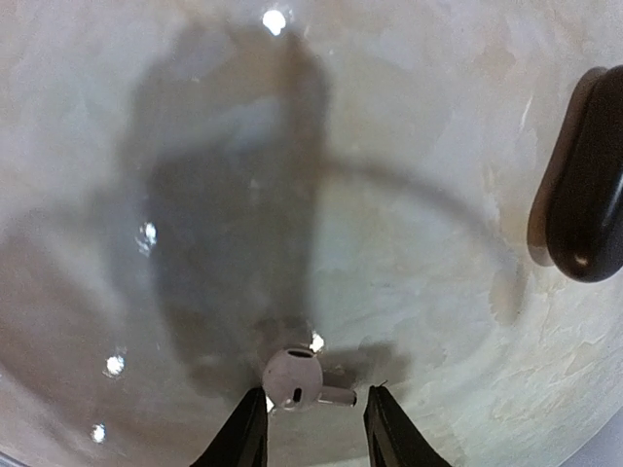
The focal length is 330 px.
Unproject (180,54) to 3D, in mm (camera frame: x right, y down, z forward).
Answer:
(-24, -32, 52)

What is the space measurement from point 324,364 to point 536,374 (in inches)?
4.58

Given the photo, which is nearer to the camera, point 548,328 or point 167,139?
point 167,139

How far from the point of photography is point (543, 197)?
0.08 meters

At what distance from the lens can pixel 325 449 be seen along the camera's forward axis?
115 millimetres

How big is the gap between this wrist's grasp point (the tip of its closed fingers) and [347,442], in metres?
0.04

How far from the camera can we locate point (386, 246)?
0.08 metres

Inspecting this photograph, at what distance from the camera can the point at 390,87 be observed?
6.1 centimetres

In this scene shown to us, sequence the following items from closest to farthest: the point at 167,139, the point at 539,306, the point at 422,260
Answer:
the point at 167,139 < the point at 422,260 < the point at 539,306

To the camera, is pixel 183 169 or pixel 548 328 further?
pixel 548 328

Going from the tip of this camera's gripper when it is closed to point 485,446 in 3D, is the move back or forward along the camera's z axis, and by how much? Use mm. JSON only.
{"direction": "forward", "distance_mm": 63}

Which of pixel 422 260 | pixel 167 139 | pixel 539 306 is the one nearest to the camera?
pixel 167 139

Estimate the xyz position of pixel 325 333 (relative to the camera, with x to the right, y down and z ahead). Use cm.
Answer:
(0.3, 2.7, 8.5)

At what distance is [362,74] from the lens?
0.06 metres

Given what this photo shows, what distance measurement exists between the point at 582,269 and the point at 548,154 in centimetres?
3.4

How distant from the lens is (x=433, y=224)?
0.252ft

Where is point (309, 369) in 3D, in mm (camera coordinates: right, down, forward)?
(-1, 34, 78)

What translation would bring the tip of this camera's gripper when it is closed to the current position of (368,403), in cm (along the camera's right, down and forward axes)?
(1.6, 0.1, 0.1)

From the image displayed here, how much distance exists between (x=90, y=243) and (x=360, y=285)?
65mm

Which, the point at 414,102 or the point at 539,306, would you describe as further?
the point at 539,306

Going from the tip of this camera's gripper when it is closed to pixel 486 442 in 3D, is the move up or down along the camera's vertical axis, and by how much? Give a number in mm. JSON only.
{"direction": "down", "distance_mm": 73}

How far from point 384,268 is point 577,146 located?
0.06 meters

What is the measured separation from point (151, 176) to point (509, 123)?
82mm

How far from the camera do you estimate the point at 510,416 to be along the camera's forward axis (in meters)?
0.14

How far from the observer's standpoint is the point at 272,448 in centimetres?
10.8

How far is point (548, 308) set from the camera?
0.341 feet

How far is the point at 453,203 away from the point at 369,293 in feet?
0.10
